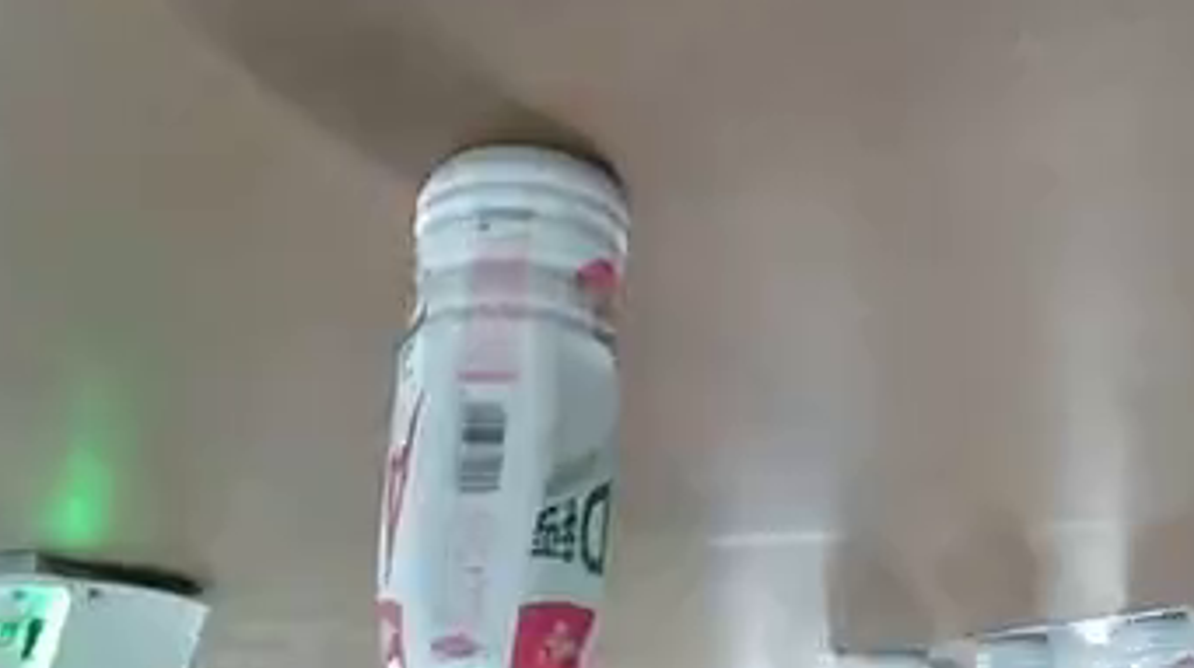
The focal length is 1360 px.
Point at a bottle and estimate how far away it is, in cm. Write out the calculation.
Position in the image: (495, 494)
Edge pixels: (384, 504), (607, 528)
Size in pixels = sqrt((607 - 384)**2 + (528 - 504)**2) = 224 px
Actual size ~ 6.1 cm
Depth = focal length * actual size / size in pixels = 1360 * 6.1 / 224 = 37.0 cm
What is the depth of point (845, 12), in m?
0.348
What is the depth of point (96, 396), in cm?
62.5
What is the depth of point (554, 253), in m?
0.397
